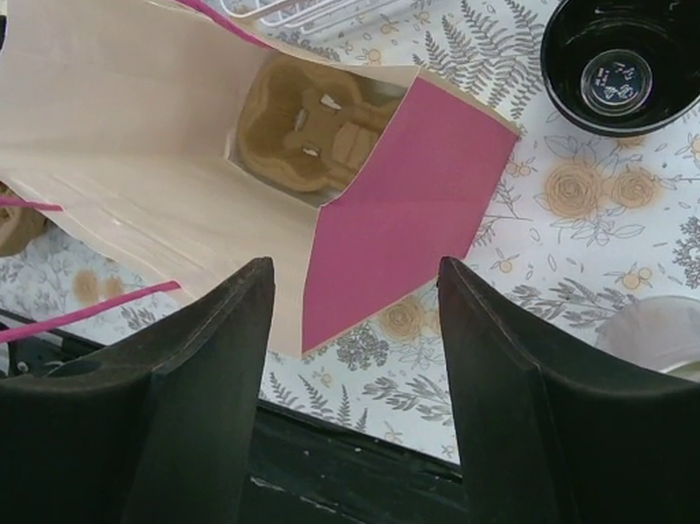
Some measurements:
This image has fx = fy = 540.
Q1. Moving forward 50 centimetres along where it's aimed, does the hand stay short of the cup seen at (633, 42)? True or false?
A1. False

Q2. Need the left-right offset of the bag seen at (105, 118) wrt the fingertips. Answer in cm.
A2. Left by 14.7 centimetres

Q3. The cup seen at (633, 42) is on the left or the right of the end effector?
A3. Right

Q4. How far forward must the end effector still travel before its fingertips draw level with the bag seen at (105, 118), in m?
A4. 0.155 metres

